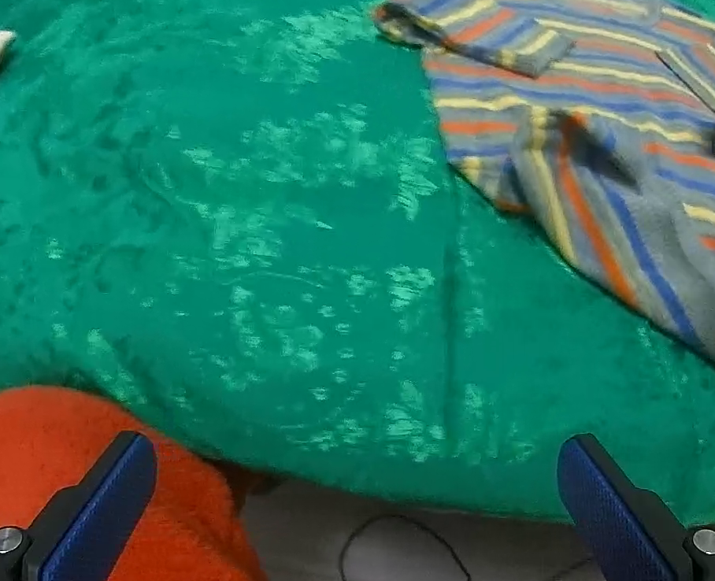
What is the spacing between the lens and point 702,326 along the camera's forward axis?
0.816 ft

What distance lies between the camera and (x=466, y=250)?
0.306 metres

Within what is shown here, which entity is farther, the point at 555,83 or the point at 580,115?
the point at 555,83

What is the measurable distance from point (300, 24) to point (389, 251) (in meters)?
0.298

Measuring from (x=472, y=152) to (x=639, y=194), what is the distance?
0.124m

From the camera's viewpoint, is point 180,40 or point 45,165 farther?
point 180,40

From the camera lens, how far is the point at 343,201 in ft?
1.093

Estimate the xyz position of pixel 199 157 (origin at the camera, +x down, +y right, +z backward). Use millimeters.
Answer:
(-107, -126, -366)

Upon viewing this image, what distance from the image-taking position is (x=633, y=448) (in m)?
0.241

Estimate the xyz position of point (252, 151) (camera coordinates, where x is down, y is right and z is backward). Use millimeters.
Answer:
(-109, -82, -364)

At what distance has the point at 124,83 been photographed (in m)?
0.435

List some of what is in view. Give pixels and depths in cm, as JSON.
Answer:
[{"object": "striped garment", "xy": [612, 90], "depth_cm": 37.3}, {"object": "shiny green bedspread", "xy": [201, 169], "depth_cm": 35.9}]

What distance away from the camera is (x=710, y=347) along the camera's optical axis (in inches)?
9.77

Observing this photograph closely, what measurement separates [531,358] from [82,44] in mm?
626

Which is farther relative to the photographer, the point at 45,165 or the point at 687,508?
the point at 45,165

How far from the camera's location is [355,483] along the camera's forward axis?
0.267m

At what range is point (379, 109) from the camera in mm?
375

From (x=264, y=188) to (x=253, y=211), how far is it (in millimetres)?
21
